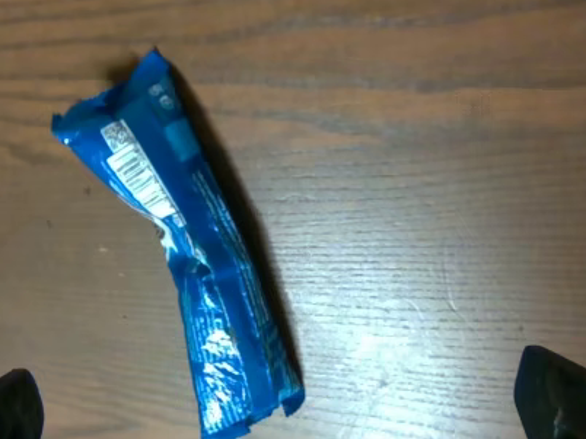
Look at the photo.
In gripper coordinates, the offset from the fingertips to the blue packet @ 124,129 is 6 cm left, 2 cm up and 13 cm forward.
